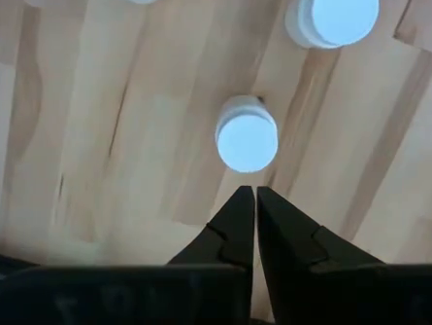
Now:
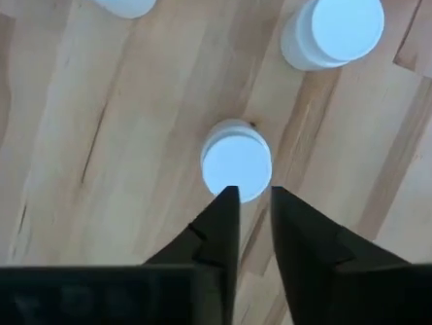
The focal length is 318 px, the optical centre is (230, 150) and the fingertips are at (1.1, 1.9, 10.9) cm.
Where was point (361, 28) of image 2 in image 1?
[357, 15]
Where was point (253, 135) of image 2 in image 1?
[261, 113]
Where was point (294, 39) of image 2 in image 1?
[297, 21]
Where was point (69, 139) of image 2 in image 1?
[96, 117]
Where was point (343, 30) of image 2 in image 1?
[340, 17]
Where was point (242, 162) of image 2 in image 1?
[251, 139]
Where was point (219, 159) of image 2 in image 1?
[232, 137]
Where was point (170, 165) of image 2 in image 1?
[188, 137]
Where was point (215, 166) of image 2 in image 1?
[227, 144]
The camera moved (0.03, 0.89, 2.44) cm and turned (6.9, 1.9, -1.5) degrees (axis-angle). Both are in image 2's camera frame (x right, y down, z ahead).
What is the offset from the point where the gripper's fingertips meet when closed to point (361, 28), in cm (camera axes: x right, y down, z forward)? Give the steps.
Same point in image 1: (357, 15)
Lens distortion: small
Corrected for the turn = (357, 15) rotated by (-6.9, -1.9, 1.5) degrees = (343, 63)
Shift in y = 63 - 28 = 35 px
Pixels from centre = 63 - 150 = -87 px
Depth = (focal length * move down - pixels from centre * move ahead) / shift = (318 * 0.89 - (-87) * 2.44) / 35 = (283.02 - (-212.28)) / 35 = 495.3 / 35 = 14.2 cm
Right of the camera = (x - centre x) * depth / focal length = (361 - 230) * 14.2 / 318 = 5.8 cm
Down from the camera = (y - centre y) * depth / focal length = (28 - 150) * 14.2 / 318 = -5.4 cm
From the fingertips = (right, down, depth) - fingertips = (5.8, -5.4, 14.2) - (1.1, 1.9, 10.9) = (4.7, -7.3, 3.3) cm
If I closed now, would that point be between the fingertips? no
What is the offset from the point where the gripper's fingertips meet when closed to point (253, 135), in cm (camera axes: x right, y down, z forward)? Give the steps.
Same point in image 1: (261, 113)
Lens distortion: small
Corrected for the turn = (261, 113) rotated by (-6.9, -1.9, 1.5) degrees = (251, 152)
Shift in y = 152 - 135 = 17 px
Pixels from centre = 152 - 150 = 2 px
Depth = (focal length * move down - pixels from centre * move ahead) / shift = (318 * 0.89 - 2 * 2.44) / 17 = (283.02 - 4.88) / 17 = 278.14 / 17 = 16.4 cm
Right of the camera = (x - centre x) * depth / focal length = (253 - 230) * 16.4 / 318 = 1.2 cm
Down from the camera = (y - centre y) * depth / focal length = (135 - 150) * 16.4 / 318 = -0.8 cm
From the fingertips = (right, down, depth) - fingertips = (1.2, -0.8, 16.4) - (1.1, 1.9, 10.9) = (0.1, -2.7, 5.5) cm
If I closed now, would that point be between the fingertips? no
